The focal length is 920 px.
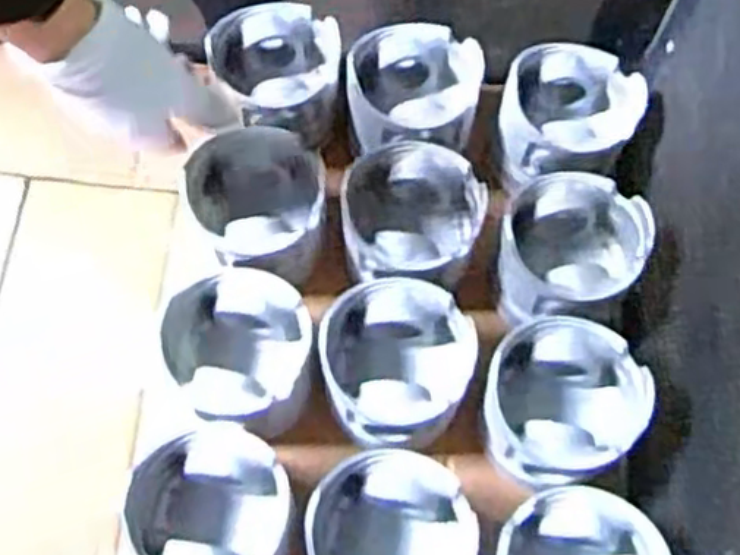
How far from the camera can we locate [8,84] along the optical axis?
706 millimetres

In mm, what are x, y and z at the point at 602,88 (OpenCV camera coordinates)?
(167, -136, 657)

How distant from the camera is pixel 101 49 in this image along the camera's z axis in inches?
19.33

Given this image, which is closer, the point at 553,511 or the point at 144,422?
the point at 553,511

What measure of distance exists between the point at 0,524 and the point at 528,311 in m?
0.361

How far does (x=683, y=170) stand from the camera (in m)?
0.608

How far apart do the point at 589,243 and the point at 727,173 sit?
0.109 meters

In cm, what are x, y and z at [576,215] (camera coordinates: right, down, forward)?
(14.1, -4.2, 62.9)

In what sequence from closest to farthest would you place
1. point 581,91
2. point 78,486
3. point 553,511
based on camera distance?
point 553,511
point 78,486
point 581,91

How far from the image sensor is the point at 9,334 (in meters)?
0.637

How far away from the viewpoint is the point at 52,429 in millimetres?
617

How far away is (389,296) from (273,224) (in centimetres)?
9.2

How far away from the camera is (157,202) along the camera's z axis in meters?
0.679

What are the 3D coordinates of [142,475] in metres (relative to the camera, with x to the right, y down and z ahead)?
(-0.128, 0.111, 0.527)

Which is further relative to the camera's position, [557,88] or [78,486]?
[557,88]

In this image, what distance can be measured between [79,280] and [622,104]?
0.410m

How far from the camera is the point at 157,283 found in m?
0.663

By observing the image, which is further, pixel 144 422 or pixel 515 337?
pixel 144 422

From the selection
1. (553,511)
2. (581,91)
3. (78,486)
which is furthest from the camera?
(581,91)

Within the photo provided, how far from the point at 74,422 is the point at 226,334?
121 mm

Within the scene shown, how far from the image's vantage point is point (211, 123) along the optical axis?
57.3 cm

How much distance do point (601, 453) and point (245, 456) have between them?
0.204 meters

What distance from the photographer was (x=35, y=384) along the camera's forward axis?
62.7 cm
